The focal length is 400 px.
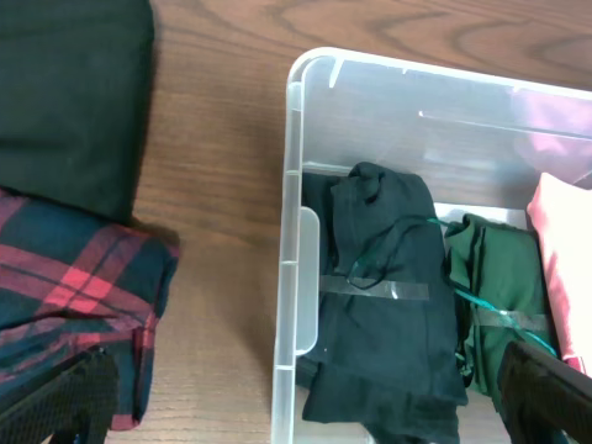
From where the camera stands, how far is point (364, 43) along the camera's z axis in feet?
1.40

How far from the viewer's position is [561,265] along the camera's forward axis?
308 mm

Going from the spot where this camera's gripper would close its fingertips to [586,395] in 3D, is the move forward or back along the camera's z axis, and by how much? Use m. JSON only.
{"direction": "back", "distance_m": 0.028}

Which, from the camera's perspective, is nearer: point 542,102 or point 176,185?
point 542,102

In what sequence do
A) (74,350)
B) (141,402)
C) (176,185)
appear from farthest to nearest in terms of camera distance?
1. (176,185)
2. (141,402)
3. (74,350)

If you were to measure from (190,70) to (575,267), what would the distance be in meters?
0.37

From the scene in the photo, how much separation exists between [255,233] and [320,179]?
7.2 centimetres

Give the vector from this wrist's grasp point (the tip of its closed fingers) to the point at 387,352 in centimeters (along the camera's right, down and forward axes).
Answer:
(6.6, 6.0, 19.3)

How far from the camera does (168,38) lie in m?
0.39

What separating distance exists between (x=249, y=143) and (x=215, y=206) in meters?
0.07

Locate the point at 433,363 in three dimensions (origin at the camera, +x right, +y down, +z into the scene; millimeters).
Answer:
(103, 105, 297)

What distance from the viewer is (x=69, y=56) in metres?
0.31

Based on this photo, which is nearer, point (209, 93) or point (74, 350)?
point (74, 350)

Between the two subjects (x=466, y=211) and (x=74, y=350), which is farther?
(x=466, y=211)

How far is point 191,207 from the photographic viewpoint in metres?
0.34

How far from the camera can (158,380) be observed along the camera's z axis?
0.30 metres

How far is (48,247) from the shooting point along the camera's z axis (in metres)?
0.26

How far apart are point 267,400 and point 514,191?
302mm

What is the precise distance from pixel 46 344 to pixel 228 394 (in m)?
0.13

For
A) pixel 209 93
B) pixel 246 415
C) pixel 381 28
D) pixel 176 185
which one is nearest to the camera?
pixel 246 415

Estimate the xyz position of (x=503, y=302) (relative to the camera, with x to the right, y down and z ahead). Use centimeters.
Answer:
(15.8, 6.1, 30.1)

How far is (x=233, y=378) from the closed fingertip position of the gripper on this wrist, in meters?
0.23

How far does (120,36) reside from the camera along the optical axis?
0.33 metres

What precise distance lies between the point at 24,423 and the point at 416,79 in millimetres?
263

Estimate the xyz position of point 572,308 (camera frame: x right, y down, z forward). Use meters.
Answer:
(0.208, 0.065, 0.296)

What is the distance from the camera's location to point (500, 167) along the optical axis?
0.36m

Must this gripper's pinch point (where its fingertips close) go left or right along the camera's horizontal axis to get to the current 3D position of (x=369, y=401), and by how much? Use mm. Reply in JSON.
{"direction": "right", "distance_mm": 52}
